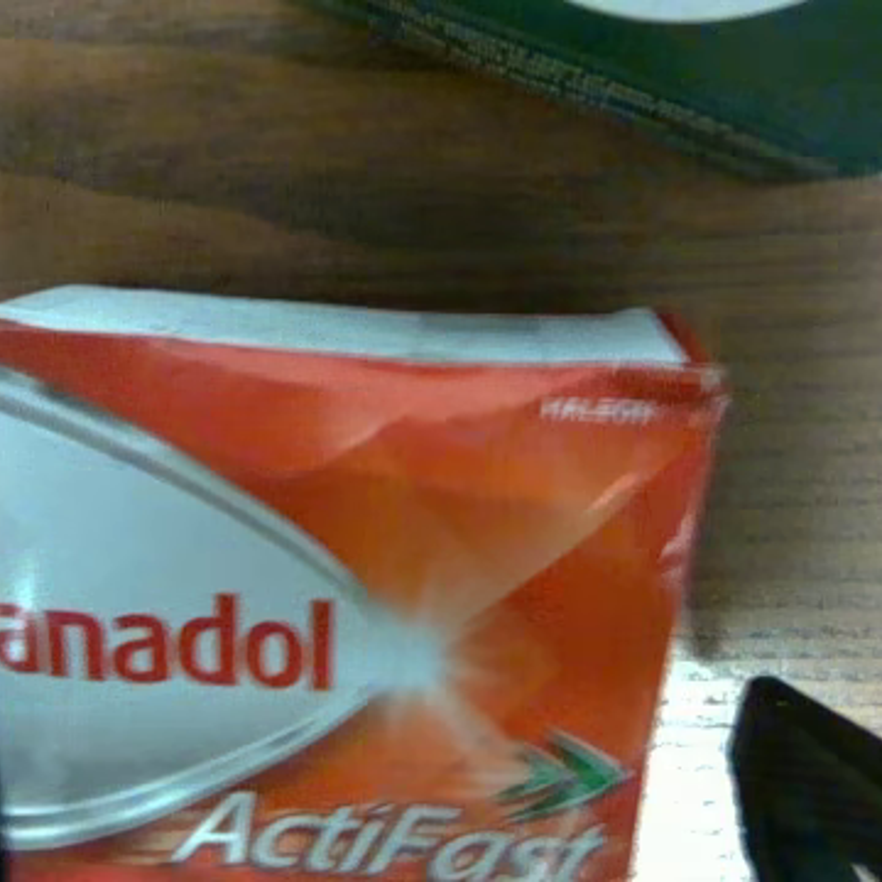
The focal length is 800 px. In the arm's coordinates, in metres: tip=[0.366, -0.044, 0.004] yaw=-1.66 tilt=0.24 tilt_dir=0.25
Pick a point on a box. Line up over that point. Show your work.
Box: pixel (785, 89)
Spot straight below the gripper: (365, 724)
Offset right in the picture ≈ 0.035 m
Offset up in the picture ≈ 0.068 m
Picture right, in the arm's axes = (cos(yaw), sin(yaw)) = (cos(-1.66), sin(-1.66)) = (-0.089, -0.996)
Picture up, in the arm's axes = (-sin(yaw), cos(yaw)) = (0.996, -0.089)
Move = offset right * picture right + offset up * picture up = 0.035 * (-0.089, -0.996) + 0.068 * (0.996, -0.089) = (0.065, -0.041) m
Target = tip + move = (0.366, -0.044) + (0.065, -0.041) = (0.431, -0.085) m
Distance to move = sqrt(0.065^2 + (-0.041)^2) = 0.077 m
Lined up before the move (within 0.02 m)? 0.077 >= 0.02, so no
